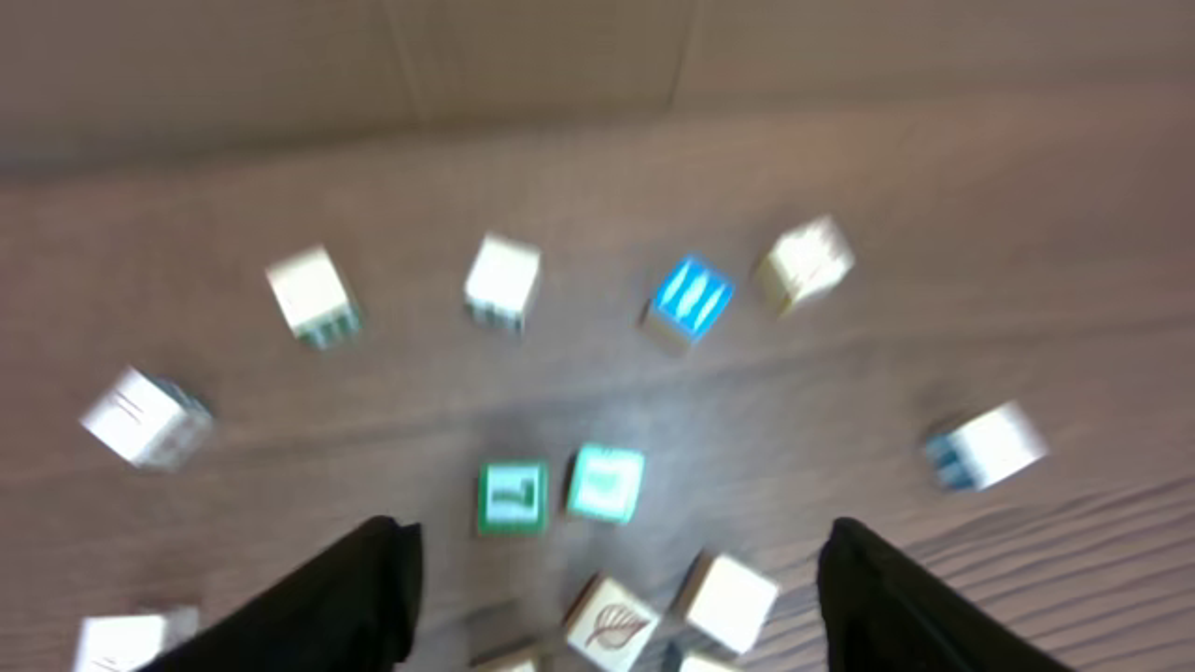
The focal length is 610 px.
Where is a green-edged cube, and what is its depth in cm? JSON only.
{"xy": [512, 493], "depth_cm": 26.6}
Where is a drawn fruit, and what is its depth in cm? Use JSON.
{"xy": [620, 624], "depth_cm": 25.4}
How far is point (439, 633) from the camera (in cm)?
27.6
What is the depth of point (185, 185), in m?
0.330
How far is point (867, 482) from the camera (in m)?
0.308
